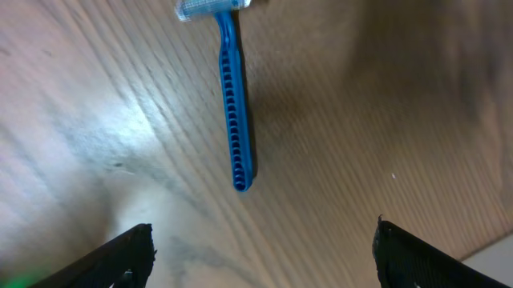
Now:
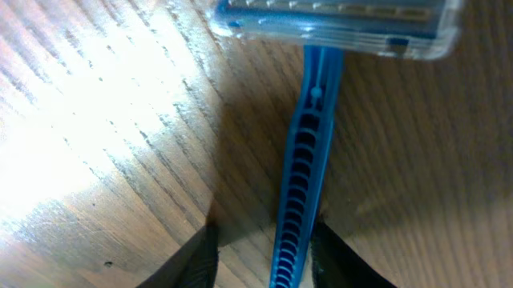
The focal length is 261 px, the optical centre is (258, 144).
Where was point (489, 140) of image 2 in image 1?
[323, 73]
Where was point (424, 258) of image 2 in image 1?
[313, 156]
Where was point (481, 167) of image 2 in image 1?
[324, 90]
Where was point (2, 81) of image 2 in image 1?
[86, 43]
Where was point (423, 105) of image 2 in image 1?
[284, 54]
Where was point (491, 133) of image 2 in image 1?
[322, 69]
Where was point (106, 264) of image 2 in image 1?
[117, 165]
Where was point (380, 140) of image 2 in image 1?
[268, 73]
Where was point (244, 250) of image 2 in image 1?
[203, 152]
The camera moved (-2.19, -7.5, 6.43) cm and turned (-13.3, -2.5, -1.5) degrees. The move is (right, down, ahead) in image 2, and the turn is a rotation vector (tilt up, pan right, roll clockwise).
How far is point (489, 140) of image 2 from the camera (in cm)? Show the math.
Same point in image 1: (323, 73)
Lens distortion: small
Corrected for the turn = (323, 73) rotated by (13.3, 2.5, 1.5) degrees = (345, 3)
Shift in x = 345 - 489 = -144 px
Pixels from centre = 345 - 258 = 87 px
Depth = (focal length * move right - pixels from centre * move ahead) / shift = (261 * (-2.19) - 87 * 6.43) / (-144) = (-571.59 - 559.41) / (-144) = -1131 / (-144) = 7.9 cm
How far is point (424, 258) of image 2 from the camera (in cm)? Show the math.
Same point in image 1: (313, 156)
Lens distortion: small
Corrected for the turn = (313, 156) rotated by (13.3, 2.5, 1.5) degrees = (327, 96)
Shift in y = 96 - 258 = -162 px
Pixels from centre = 96 - 144 = -48 px
Depth = (focal length * move down - pixels from centre * move ahead) / shift = (261 * (-7.5) - (-48) * 6.43) / (-162) = (-1957.5 - (-308.64)) / (-162) = -1648.86 / (-162) = 10.2 cm
